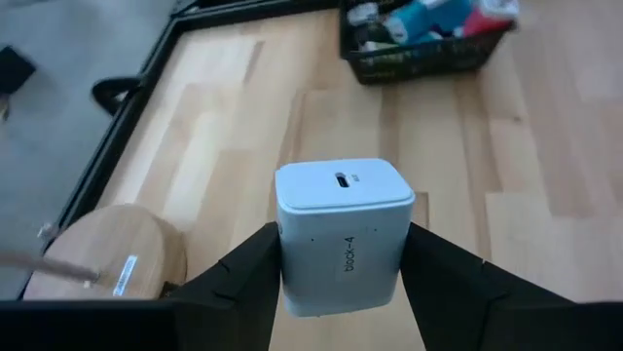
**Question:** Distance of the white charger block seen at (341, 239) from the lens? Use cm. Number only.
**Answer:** 8.6

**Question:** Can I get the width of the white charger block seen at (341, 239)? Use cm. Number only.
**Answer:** 3.5

